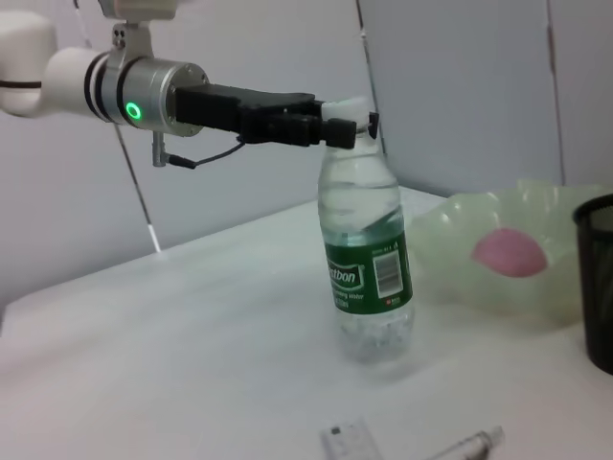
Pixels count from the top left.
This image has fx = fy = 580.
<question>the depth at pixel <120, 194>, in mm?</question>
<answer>It's 844 mm away.</answer>
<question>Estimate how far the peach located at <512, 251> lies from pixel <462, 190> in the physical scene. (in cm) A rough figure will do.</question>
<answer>Best guess: 32 cm.</answer>
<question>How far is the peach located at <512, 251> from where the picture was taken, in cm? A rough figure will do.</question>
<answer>Looks like 50 cm.</answer>
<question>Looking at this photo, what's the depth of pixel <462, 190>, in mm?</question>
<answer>Approximately 806 mm.</answer>
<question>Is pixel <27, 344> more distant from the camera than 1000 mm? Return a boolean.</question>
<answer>false</answer>
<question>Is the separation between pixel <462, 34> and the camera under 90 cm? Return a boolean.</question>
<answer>true</answer>
